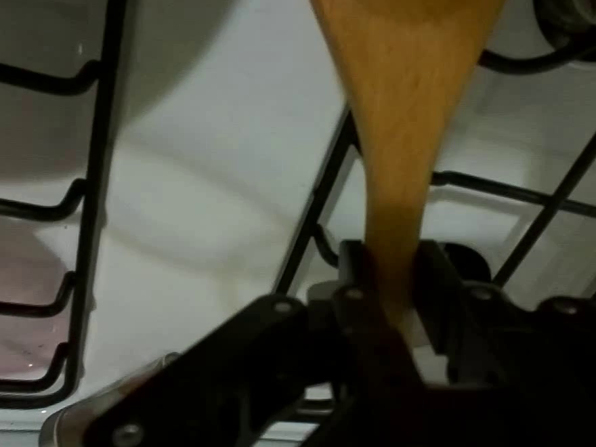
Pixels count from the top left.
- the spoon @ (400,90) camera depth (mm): 140
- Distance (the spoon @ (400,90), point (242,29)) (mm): 95
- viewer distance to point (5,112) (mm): 222
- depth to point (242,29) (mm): 206
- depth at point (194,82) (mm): 215
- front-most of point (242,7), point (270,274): point (242,7)
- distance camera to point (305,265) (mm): 284
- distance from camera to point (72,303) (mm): 269
